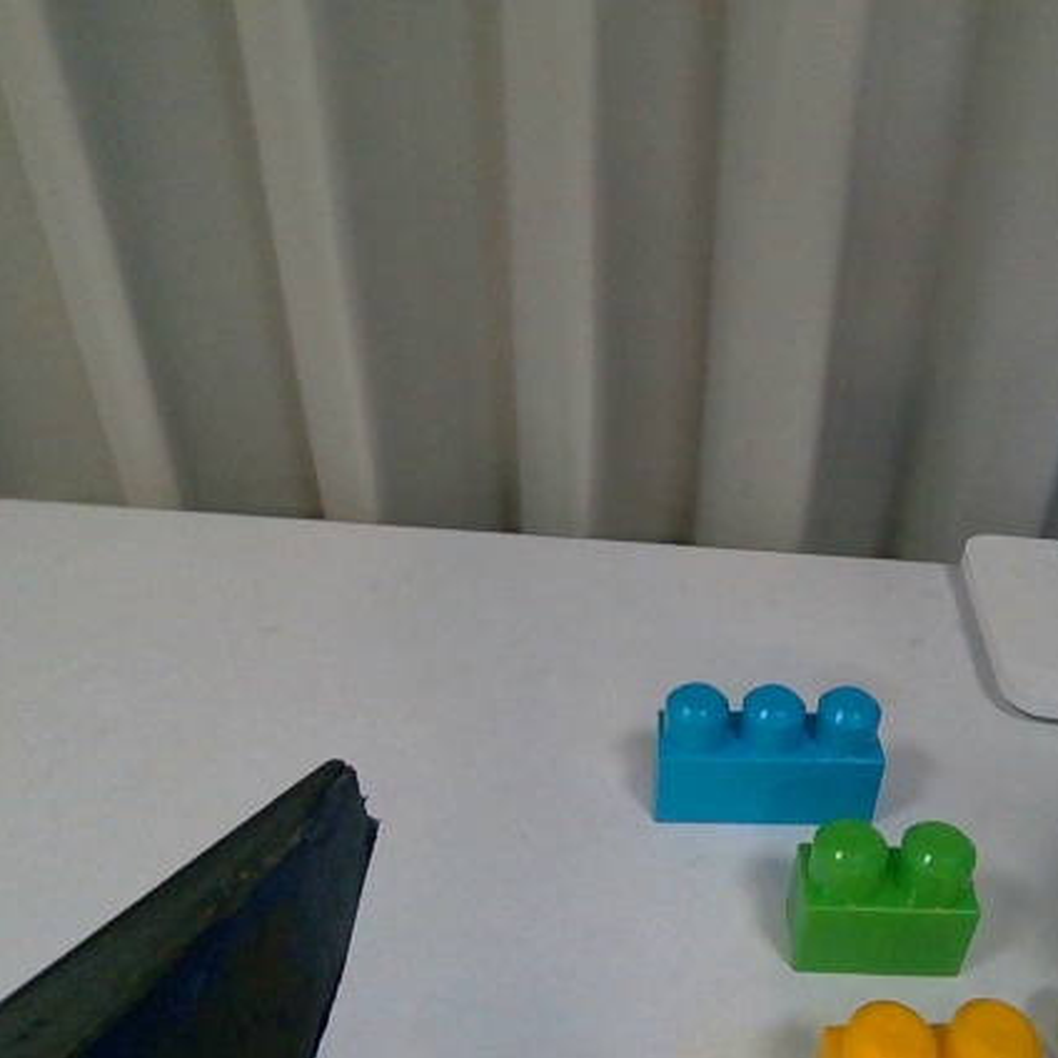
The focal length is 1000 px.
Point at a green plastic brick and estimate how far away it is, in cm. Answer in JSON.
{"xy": [872, 909], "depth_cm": 35.6}
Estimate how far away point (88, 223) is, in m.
0.581
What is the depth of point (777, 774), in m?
0.427
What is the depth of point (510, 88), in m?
0.544
